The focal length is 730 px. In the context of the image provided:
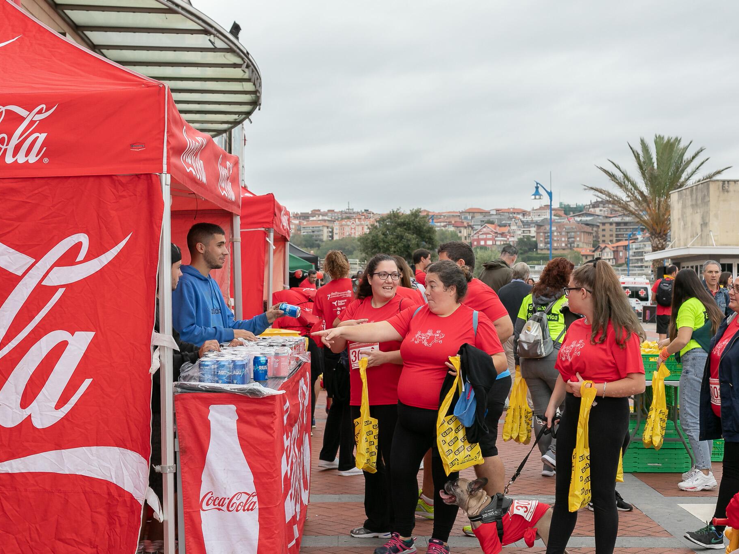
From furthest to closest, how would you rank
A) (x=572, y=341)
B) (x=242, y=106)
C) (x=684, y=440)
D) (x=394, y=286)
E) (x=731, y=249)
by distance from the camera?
(x=731, y=249)
(x=242, y=106)
(x=684, y=440)
(x=394, y=286)
(x=572, y=341)

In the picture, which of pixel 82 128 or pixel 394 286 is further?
pixel 394 286

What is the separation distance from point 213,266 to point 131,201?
1.19 m

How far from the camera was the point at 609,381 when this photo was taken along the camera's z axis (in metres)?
4.26

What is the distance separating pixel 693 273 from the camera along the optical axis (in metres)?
6.64

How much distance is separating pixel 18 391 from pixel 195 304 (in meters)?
1.26

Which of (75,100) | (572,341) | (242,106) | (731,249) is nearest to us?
(75,100)

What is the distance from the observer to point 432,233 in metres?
51.8

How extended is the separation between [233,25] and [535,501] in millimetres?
7120

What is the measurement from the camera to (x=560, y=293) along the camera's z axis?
6.88 metres

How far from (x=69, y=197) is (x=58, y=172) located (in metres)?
0.14

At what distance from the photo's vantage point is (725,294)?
11.0 m

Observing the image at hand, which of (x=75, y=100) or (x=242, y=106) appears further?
(x=242, y=106)

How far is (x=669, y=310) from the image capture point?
13.1m

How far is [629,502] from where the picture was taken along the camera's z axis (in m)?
6.30

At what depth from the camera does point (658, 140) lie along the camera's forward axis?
100 feet

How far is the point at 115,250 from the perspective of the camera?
382 cm

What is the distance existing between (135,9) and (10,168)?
4010 millimetres

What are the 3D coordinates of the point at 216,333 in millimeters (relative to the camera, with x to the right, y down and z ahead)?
(-980, 364, 4680)

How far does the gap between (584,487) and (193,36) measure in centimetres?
608

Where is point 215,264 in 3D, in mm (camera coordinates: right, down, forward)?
(-1038, -83, 4919)

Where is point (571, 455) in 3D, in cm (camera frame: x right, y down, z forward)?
(120, 106, 434)

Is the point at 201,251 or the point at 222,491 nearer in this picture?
the point at 222,491
